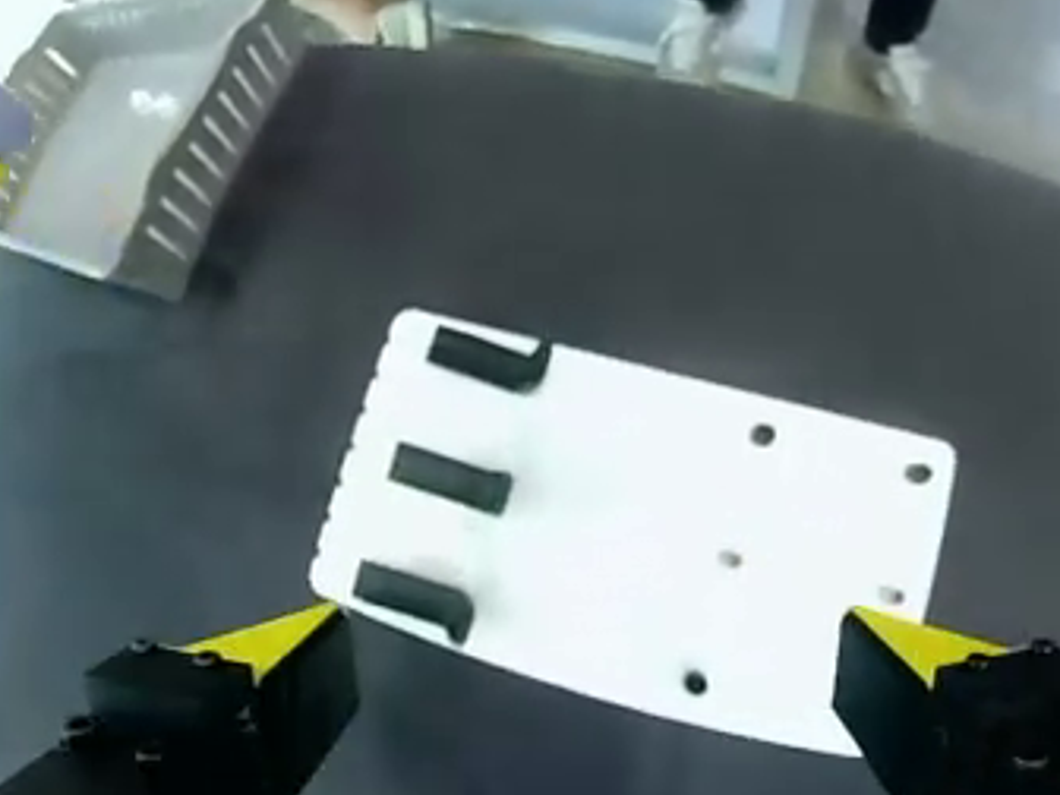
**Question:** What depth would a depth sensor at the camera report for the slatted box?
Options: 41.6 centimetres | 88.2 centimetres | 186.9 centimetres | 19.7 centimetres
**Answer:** 41.6 centimetres

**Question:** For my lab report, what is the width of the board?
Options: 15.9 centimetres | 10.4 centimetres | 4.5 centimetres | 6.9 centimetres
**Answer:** 15.9 centimetres

